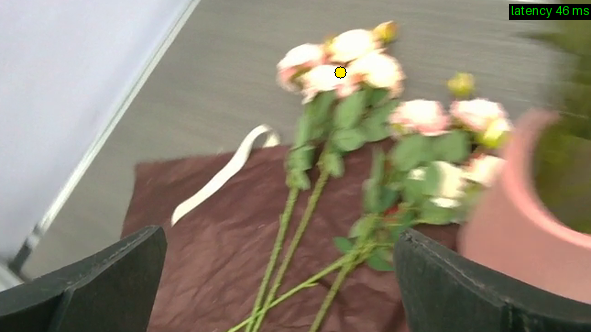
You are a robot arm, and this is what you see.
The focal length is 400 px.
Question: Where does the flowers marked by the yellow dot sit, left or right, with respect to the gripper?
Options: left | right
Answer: right

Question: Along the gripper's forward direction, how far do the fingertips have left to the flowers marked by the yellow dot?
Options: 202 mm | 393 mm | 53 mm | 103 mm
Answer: 393 mm

